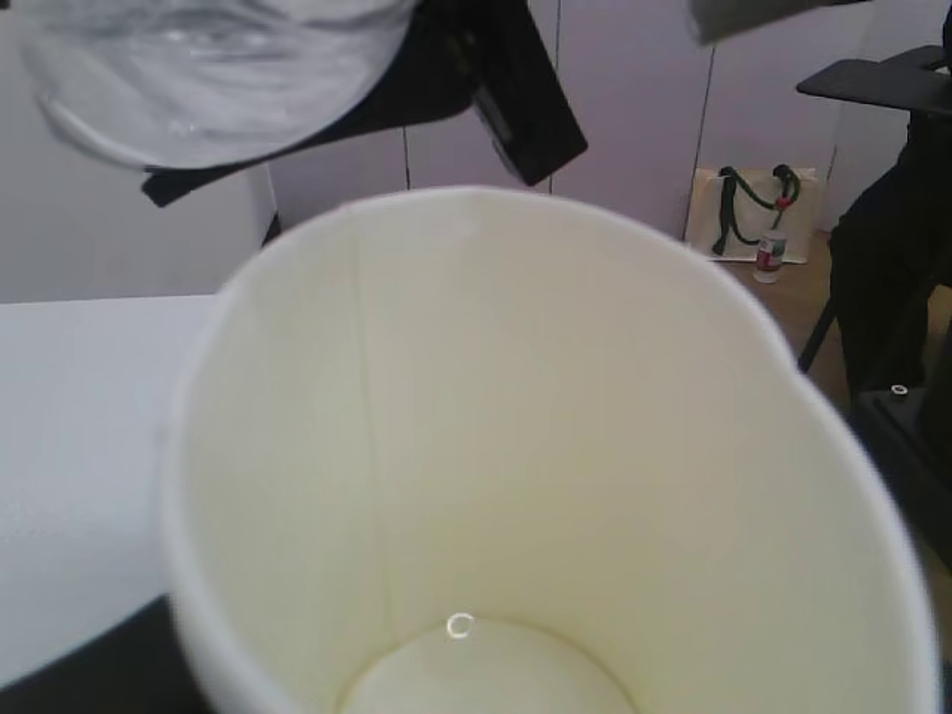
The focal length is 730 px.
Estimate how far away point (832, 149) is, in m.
2.03
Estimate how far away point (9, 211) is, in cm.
83.1
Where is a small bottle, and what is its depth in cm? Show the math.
Pixel: (771, 249)
Opposite edges: (765, 283), (775, 231)
Size in the image = √((775 - 765)² + (283 - 231)²) = 53 px
Actual size ≈ 14.4 cm
Distance = focal length × actual size / size in the image = 730 × 14.4 / 53 = 198.3 cm
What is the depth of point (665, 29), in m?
1.84
